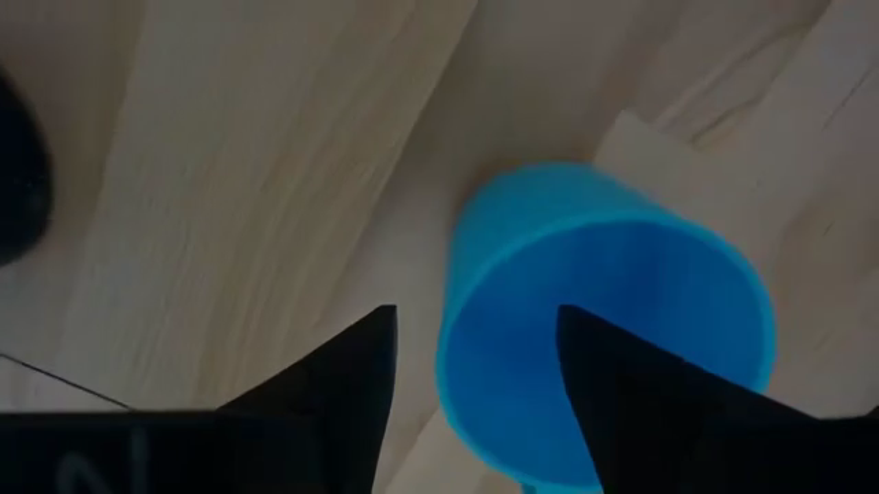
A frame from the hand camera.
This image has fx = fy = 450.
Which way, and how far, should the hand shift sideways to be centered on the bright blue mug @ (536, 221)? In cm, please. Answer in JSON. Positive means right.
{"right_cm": 1.4}

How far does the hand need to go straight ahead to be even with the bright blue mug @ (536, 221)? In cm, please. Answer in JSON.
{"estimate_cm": 1.3}

